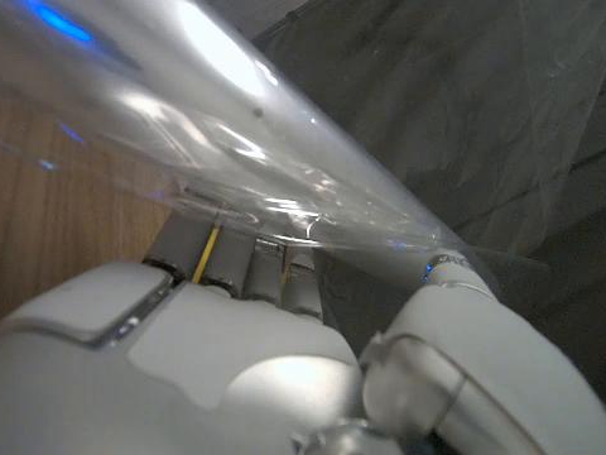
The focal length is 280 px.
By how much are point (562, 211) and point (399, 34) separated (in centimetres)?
55.3

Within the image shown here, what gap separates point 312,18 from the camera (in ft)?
2.97

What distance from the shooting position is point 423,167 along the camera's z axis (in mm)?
608

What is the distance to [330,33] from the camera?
2.817 feet

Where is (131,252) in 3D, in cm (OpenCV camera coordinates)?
(-11.8, 1.6, 18.7)

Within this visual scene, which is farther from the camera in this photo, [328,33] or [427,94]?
[328,33]

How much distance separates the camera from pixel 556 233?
50.8 cm

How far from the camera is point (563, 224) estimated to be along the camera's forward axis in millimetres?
510

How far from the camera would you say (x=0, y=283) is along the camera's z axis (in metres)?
0.11

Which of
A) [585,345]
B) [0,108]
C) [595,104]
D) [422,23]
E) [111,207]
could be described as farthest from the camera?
[422,23]

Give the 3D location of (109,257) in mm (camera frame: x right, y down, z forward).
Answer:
(-119, 17, 166)

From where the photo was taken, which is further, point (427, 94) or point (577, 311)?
point (427, 94)

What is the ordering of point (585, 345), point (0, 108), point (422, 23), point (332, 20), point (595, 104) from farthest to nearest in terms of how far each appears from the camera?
point (332, 20), point (422, 23), point (595, 104), point (585, 345), point (0, 108)

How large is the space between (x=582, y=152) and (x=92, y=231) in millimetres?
759

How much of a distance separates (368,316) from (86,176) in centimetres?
47.8

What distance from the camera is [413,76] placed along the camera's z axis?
705 mm

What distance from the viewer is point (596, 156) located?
1.772ft

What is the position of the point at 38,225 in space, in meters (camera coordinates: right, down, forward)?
(-0.129, -0.001, 0.131)

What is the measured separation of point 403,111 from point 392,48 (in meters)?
0.20

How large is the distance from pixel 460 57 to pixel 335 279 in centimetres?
55.3

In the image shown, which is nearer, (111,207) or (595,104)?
(111,207)

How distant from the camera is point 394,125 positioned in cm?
66.8

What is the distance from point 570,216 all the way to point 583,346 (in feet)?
0.66
